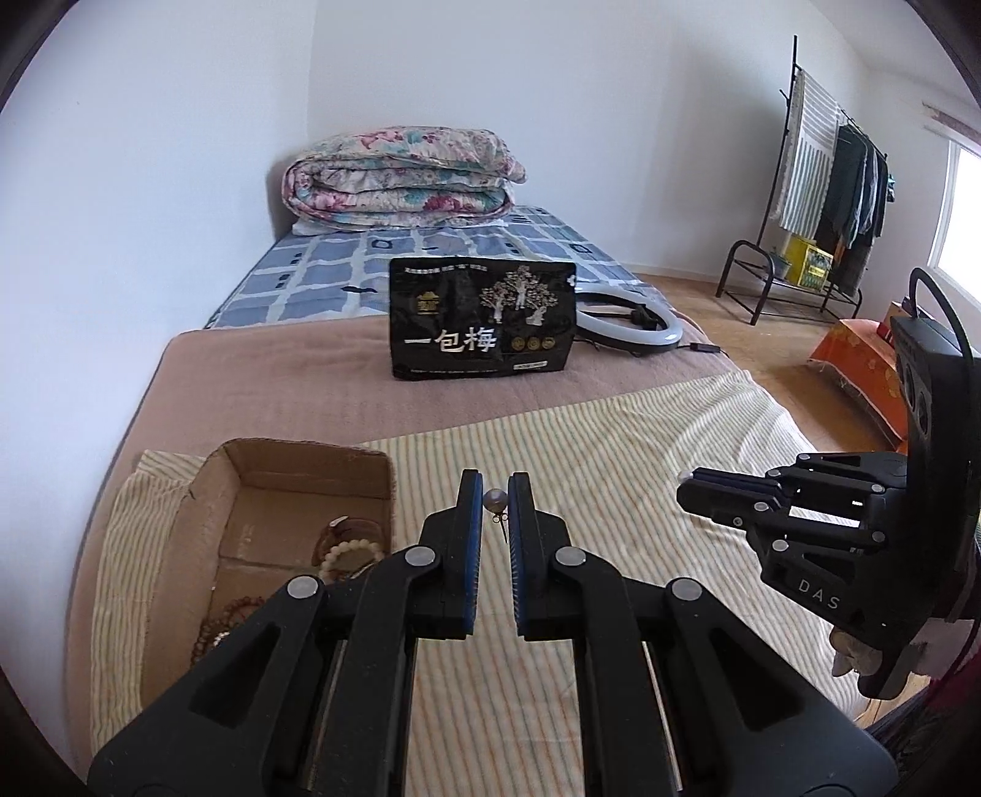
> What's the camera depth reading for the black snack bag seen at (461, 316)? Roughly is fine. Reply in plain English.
It's 45 centimetres away.
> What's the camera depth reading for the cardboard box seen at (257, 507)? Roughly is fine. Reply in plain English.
It's 28 centimetres away.
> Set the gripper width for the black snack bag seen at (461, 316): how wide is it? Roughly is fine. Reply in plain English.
roughly 15 centimetres
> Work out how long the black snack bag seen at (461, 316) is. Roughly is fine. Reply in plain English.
Around 23 centimetres long.
